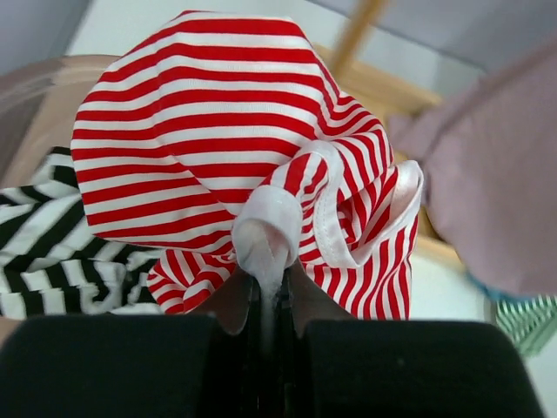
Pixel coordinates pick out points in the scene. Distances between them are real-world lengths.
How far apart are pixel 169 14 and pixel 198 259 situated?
0.506m

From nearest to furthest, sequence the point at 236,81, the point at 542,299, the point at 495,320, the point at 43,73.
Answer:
the point at 495,320 < the point at 236,81 < the point at 43,73 < the point at 542,299

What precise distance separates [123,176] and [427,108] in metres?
0.513

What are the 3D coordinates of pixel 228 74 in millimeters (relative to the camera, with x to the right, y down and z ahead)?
(-18, -49, 120)

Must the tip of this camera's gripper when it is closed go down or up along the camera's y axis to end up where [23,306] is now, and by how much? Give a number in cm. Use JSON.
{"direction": "down", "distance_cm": 8.6}

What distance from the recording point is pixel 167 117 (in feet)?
0.406

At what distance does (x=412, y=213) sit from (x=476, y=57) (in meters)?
0.581

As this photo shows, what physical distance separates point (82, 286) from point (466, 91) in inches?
22.30

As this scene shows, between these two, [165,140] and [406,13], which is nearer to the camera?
[165,140]

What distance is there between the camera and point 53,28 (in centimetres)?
48.7

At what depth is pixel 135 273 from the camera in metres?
0.385

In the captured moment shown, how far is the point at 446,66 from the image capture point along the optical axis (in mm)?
595

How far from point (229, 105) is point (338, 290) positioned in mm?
88

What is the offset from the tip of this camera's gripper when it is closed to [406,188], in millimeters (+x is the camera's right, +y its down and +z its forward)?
(61, -30, 9)

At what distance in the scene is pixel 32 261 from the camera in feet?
1.240

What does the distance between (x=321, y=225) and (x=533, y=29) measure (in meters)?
0.603

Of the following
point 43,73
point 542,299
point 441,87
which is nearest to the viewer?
point 43,73

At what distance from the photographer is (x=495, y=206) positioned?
0.450 m

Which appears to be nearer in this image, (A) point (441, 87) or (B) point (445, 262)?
(B) point (445, 262)

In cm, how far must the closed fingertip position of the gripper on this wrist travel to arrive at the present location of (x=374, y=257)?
4.5

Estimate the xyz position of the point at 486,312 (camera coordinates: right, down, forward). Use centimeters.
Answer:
(31.6, 15.2, 51.2)

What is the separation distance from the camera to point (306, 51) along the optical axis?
0.413 feet

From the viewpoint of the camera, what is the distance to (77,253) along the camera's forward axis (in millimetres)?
382

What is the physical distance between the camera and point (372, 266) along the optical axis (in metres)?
0.154

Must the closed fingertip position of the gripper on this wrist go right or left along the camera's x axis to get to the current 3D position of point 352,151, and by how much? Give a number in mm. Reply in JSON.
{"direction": "right", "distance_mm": 31}

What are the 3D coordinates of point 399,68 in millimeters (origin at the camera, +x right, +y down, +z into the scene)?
(205, -246, 575)

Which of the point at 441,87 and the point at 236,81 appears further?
the point at 441,87
